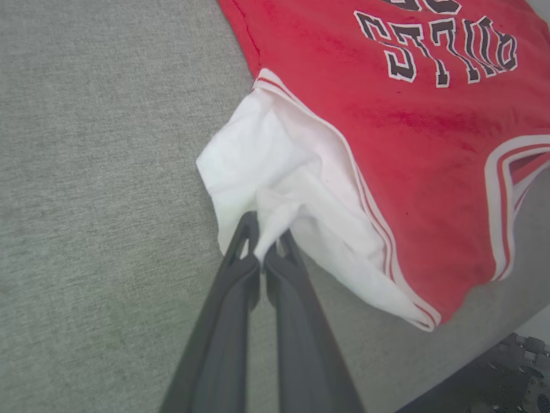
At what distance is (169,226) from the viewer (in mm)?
142

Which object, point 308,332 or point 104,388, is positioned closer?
point 308,332

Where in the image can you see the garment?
[410, 129]

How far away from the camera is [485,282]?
17.9 cm

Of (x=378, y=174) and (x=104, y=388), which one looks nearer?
(x=104, y=388)

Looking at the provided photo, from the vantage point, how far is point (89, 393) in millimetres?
119

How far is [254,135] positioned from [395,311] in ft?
0.365

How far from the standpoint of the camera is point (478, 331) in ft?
0.587

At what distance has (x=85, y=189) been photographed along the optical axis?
13.7 centimetres

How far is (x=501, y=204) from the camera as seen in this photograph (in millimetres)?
182

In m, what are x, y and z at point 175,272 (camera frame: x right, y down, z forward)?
(-0.046, 0.030, 0.139)

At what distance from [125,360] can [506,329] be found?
0.221 meters

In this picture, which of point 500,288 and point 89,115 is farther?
point 500,288

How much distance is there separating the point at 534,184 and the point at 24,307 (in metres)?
0.330

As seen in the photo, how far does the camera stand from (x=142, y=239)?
13.8 cm

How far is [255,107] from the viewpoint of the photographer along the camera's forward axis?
15.9 centimetres

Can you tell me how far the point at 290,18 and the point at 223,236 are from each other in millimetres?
154

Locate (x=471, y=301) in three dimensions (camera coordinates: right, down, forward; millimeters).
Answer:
(123, 59, 181)
